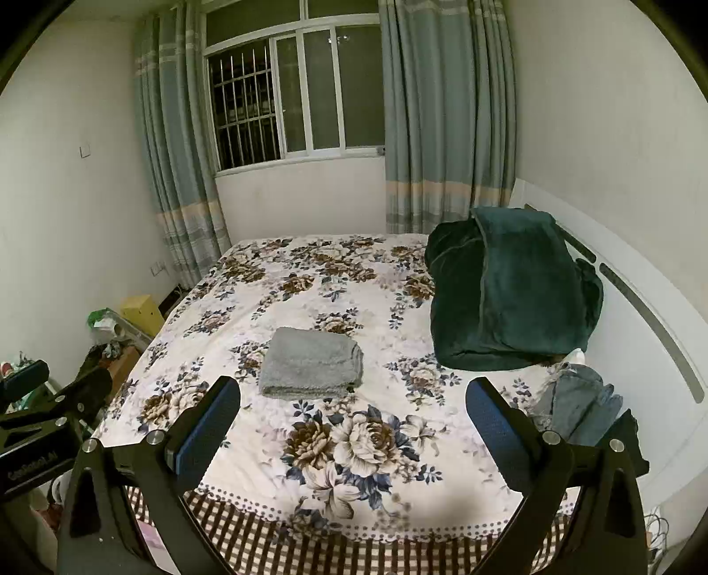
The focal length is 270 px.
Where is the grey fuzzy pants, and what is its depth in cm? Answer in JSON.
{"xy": [312, 362], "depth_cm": 80.3}
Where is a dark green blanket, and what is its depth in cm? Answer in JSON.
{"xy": [508, 291], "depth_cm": 76.4}
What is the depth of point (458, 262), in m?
0.958
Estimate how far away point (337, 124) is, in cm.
160.3
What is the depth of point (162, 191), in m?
1.687
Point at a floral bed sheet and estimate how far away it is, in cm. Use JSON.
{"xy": [275, 309], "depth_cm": 113.6}
